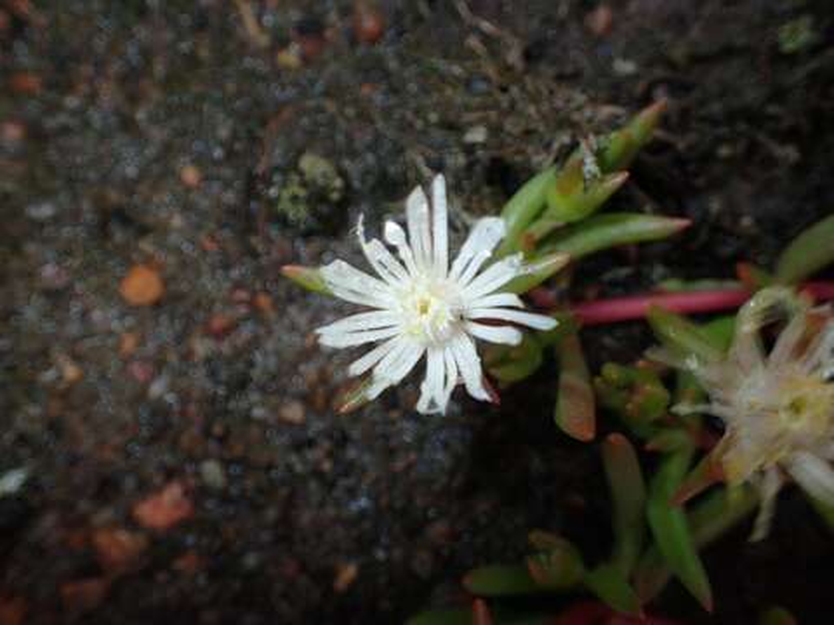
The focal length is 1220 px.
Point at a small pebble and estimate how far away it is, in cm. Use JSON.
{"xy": [164, 507], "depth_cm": 12.4}
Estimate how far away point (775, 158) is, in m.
0.130
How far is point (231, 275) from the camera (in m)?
0.127
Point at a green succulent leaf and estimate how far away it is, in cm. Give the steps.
Location: (676, 528)
Opposite edges: (664, 459), (704, 608)
Size in the image = sqrt((704 - 664)^2 + (608 - 459)^2) = 154 px
True size: about 1.4 cm
Depth = focal length * true size / size in the image = 1220 * 1.4 / 154 = 11.1 cm
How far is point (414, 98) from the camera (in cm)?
12.9
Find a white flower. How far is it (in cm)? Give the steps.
Location: (428, 302)
Opposite edges: (364, 396), (487, 217)
Size in the image = sqrt((487 - 364)^2 + (396 - 217)^2) = 217 px
True size: about 1.8 cm
Depth = focal length * true size / size in the image = 1220 * 1.8 / 217 = 10.1 cm
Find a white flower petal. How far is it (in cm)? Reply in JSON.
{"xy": [440, 224], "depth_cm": 10.0}
